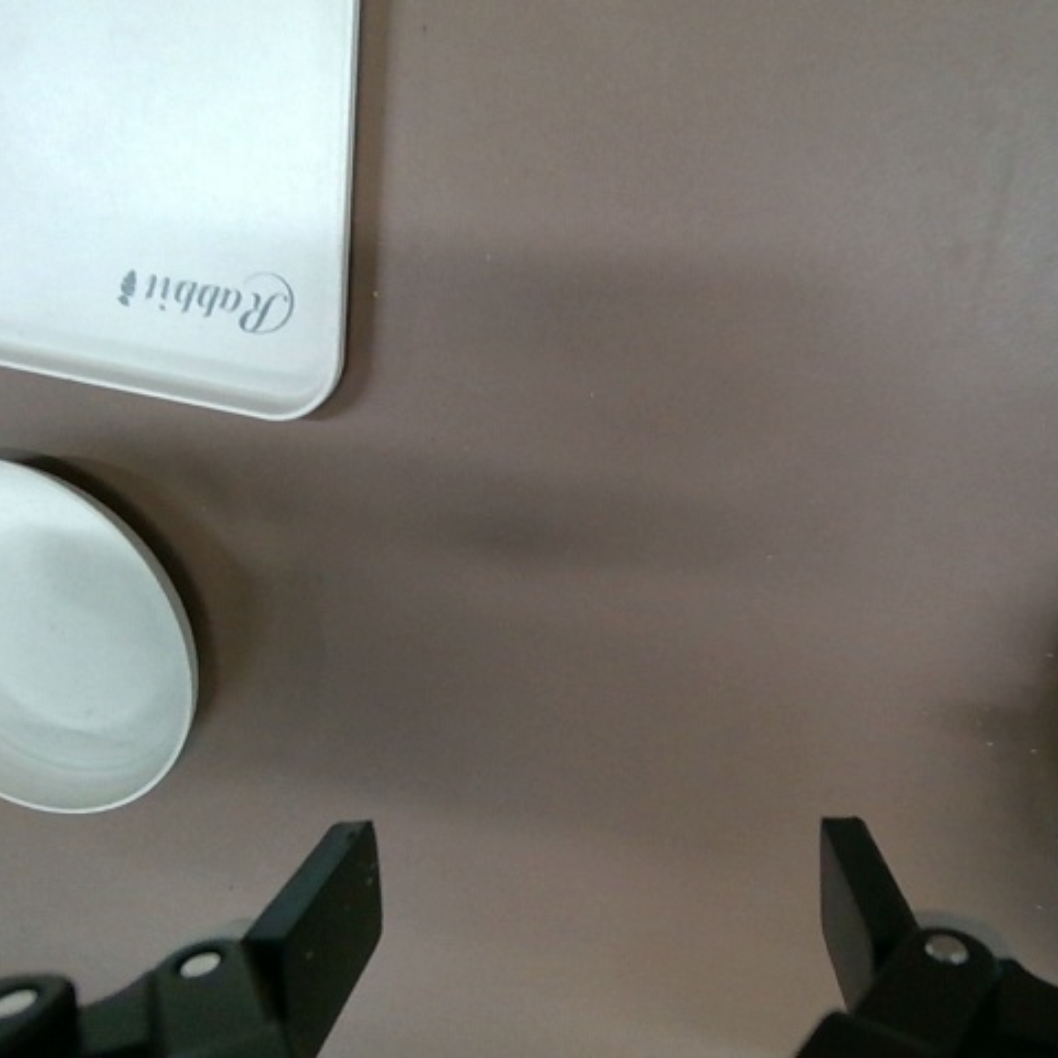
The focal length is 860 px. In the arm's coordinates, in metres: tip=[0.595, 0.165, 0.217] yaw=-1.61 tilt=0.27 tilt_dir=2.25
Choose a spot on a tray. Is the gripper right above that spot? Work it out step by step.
Tray: at (144, 177)
Where the gripper would land: (728, 526)
Offset right in the image ≈ -0.257 m
Offset up in the image ≈ 0.149 m
Image right, in the arm's axes = (cos(yaw), sin(yaw)) = (cos(-1.61), sin(-1.61)) = (-0.039, -0.999)
Image up, in the arm's axes = (-sin(yaw), cos(yaw)) = (0.999, -0.039)
Move = offset right × image right + offset up × image up = -0.257 × (-0.039, -0.999) + 0.149 × (0.999, -0.039) = (0.159, 0.251) m
Goal = tip + move = (0.595, 0.165) + (0.159, 0.251) = (0.754, 0.416) m
Distance to move = √(0.159² + 0.251²) = 0.297 m
Lined up (within 0.02 m)? 0.297 ≥ 0.02, so no
